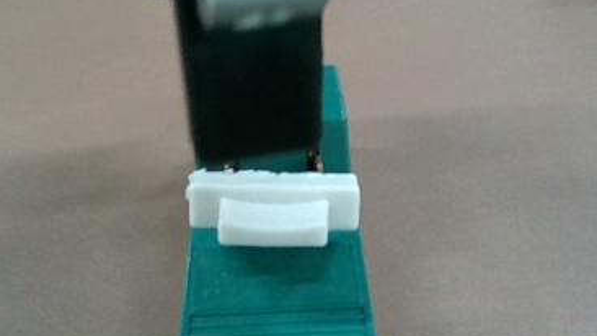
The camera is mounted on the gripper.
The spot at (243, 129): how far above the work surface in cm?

6.6 centimeters

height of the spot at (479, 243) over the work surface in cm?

0.0 centimeters

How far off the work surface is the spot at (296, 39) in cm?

8.5 centimeters

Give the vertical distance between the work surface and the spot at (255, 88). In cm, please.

7.5 centimeters

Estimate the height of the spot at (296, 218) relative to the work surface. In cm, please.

5.1 centimeters

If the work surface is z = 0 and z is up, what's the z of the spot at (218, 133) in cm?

6.6 centimeters

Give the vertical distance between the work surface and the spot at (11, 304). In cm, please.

0.0 centimeters

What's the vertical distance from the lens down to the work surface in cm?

14.8 centimeters

